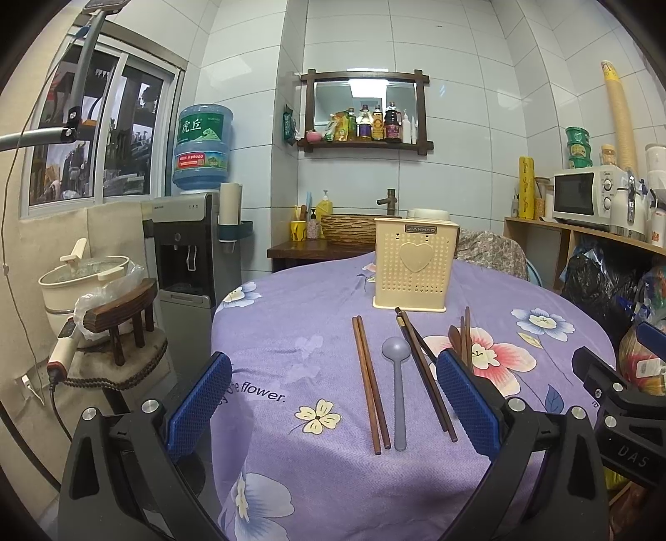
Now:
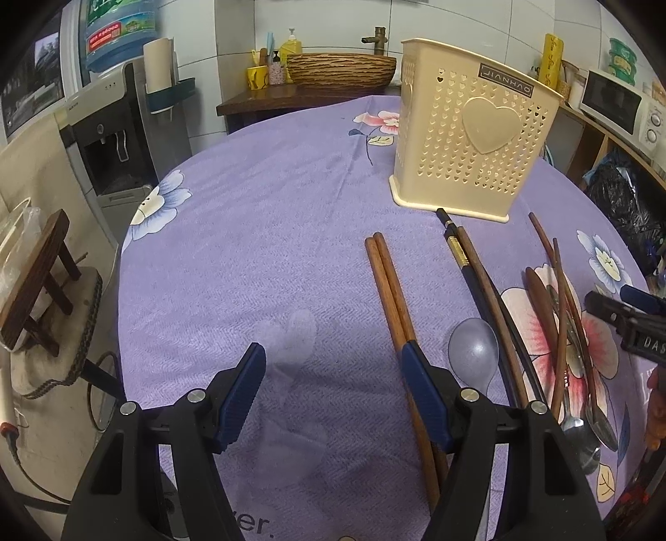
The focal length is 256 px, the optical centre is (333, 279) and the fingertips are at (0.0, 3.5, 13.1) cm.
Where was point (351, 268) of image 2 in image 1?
[343, 328]
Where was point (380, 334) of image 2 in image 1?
[351, 345]
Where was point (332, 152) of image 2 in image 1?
[343, 285]
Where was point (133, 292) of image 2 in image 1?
[229, 325]
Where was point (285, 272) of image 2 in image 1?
[311, 327]
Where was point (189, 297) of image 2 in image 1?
[263, 330]
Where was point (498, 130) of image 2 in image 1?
[420, 257]
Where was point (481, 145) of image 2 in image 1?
[413, 268]
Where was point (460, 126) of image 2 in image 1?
[400, 260]
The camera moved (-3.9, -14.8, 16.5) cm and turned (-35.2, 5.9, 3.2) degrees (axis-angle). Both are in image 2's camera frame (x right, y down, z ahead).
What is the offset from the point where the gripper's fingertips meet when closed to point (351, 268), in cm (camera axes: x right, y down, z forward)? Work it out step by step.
Match in image 1: (343, 328)
Lens distortion: small
With the camera's turn undone = (343, 328) rotated by (35.2, -5.9, -3.2) degrees = (314, 163)
Disparity in y = 163 - 268 = -105 px
Pixels from centre = 163 - 279 = -116 px
Depth = (focal length * move down - pixels from centre * move ahead) / disparity = (256 * (-14.8) - (-116) * 16.5) / (-105) = (-3788.8 - (-1914)) / (-105) = -1874.8 / (-105) = 17.9 cm
Right of the camera = (x - centre x) * depth / focal length = (351 - 333) * 17.9 / 256 = 1.3 cm
Down from the camera = (y - centre y) * depth / focal length = (268 - 279) * 17.9 / 256 = -0.8 cm
From the fingertips = (right, down, depth) - fingertips = (1.3, -0.8, 17.9) - (0.0, 3.5, 13.1) = (1.3, -4.3, 4.8) cm
Between the fingers? no
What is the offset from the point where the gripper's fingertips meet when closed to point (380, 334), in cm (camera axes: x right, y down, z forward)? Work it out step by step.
Match in image 1: (351, 345)
Lens distortion: small
With the camera's turn undone = (351, 345) rotated by (35.2, -5.9, -3.2) degrees = (323, 182)
Disparity in y = 182 - 334 = -152 px
Pixels from centre = 182 - 279 = -97 px
Depth = (focal length * move down - pixels from centre * move ahead) / disparity = (256 * (-14.8) - (-97) * 16.5) / (-152) = (-3788.8 - (-1600.5)) / (-152) = -2188.3 / (-152) = 14.4 cm
Right of the camera = (x - centre x) * depth / focal length = (380 - 333) * 14.4 / 256 = 2.6 cm
Down from the camera = (y - centre y) * depth / focal length = (334 - 279) * 14.4 / 256 = 3.1 cm
From the fingertips = (right, down, depth) - fingertips = (2.6, 3.1, 14.4) - (0.0, 3.5, 13.1) = (2.6, -0.4, 1.3) cm
Between the fingers? maybe
